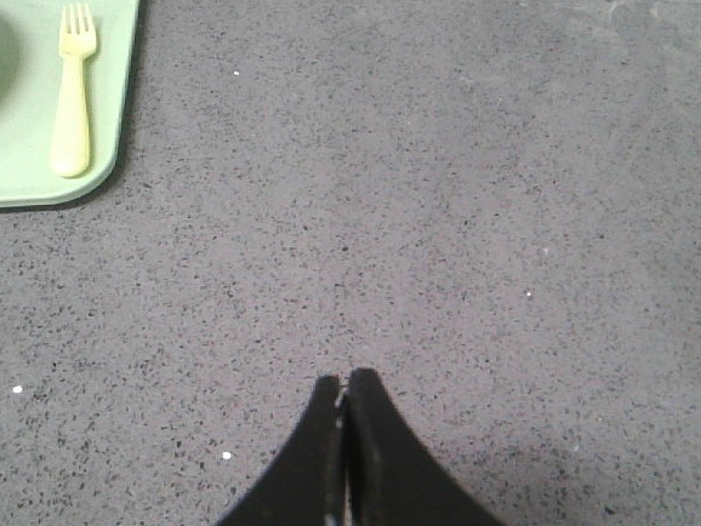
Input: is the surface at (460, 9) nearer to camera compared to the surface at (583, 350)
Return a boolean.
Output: False
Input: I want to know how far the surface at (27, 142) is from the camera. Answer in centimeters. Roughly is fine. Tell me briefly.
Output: Estimated at 37 centimeters.
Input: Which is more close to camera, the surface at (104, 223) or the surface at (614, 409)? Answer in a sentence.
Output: The closer one is the surface at (614, 409).
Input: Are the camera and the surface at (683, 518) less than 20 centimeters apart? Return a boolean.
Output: False
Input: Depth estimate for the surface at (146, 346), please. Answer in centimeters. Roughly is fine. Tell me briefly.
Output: Maybe 30 centimeters.
